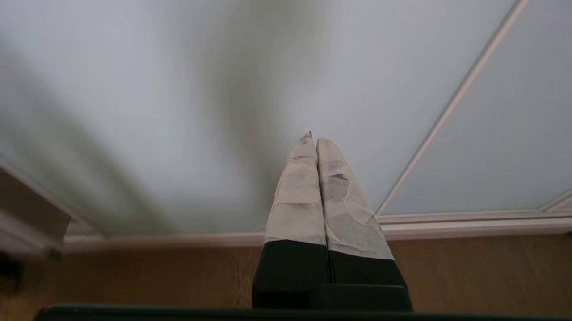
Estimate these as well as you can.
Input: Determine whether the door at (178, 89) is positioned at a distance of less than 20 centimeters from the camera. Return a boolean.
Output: false
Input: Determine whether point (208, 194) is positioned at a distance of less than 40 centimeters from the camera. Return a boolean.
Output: false
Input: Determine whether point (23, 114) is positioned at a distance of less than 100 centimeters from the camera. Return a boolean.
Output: true
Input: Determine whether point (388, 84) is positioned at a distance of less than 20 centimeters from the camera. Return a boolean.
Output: false
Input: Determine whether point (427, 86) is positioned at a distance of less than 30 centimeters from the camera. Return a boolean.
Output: false
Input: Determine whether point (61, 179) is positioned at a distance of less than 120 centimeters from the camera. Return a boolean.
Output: true
